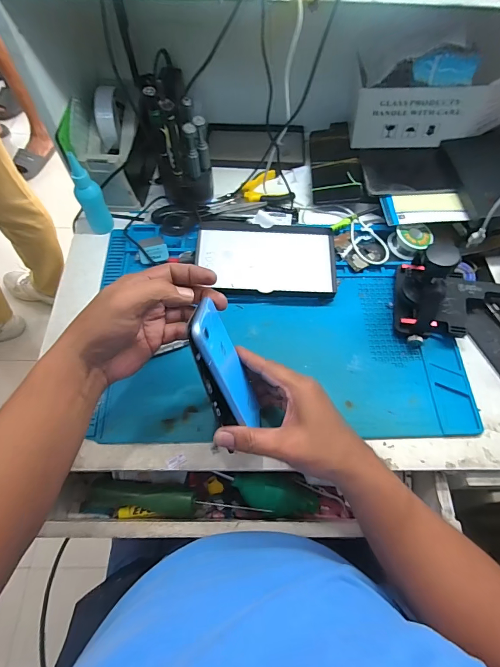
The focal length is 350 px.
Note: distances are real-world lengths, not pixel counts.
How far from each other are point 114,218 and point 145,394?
29.1 centimetres

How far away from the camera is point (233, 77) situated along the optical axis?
596 millimetres

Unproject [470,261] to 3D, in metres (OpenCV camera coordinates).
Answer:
(0.341, -0.112, 0.546)

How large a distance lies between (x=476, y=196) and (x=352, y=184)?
17.4 cm

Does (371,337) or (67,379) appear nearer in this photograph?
(67,379)

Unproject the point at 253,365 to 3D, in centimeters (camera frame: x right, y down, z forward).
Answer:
(0.4, 3.4, 36.6)

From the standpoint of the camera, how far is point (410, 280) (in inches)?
17.48

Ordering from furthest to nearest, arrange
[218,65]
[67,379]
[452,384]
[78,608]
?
1. [218,65]
2. [78,608]
3. [452,384]
4. [67,379]

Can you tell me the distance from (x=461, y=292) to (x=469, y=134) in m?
0.290

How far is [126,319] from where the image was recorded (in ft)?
0.977

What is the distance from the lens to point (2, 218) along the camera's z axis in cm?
91.2

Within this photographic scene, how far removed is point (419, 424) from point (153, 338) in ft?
1.064

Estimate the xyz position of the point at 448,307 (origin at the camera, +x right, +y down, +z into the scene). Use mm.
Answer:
(263, -34, 467)

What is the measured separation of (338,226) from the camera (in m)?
0.531

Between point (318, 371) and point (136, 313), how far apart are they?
246 mm

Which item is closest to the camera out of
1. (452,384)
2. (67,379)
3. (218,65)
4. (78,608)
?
(67,379)

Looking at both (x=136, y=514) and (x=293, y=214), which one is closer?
(x=136, y=514)

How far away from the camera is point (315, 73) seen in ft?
1.966

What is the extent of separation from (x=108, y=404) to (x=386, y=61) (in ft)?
1.924

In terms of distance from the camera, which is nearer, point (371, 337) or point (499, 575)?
point (499, 575)

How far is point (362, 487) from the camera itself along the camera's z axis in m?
0.316

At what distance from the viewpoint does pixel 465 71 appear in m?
0.470

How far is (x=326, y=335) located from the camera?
1.550ft
